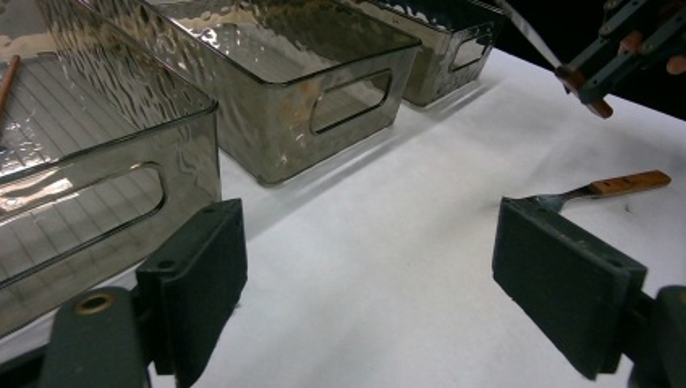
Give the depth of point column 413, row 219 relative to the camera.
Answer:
24.1 centimetres
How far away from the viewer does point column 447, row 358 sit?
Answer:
17.3 centimetres
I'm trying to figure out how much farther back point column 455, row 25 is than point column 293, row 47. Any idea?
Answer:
5.8 centimetres
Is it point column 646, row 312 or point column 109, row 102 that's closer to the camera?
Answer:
Point column 646, row 312
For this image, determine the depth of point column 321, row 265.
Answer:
20.0 centimetres
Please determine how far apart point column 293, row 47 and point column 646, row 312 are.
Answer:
37.7 centimetres
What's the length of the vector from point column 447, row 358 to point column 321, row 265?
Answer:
8.0 centimetres
